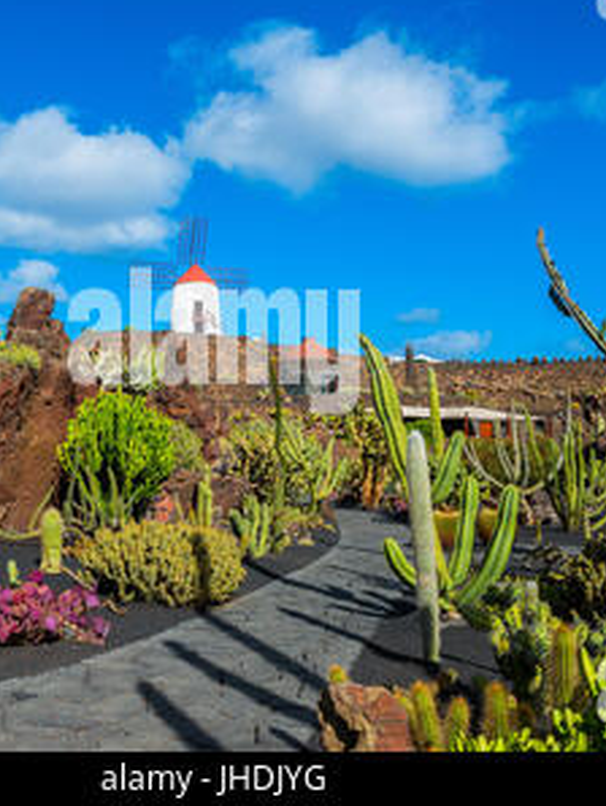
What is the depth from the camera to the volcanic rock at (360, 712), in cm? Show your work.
Opposite edges: (318, 716), (408, 716)
Real span across the line of sight ≈ 36.8 cm
Apparent span = 408 − 318 = 90 px
Focal length ≈ 780 px
Depth = focal length × real span / apparent span = 780 × 36.8 / 90 = 318.9 cm
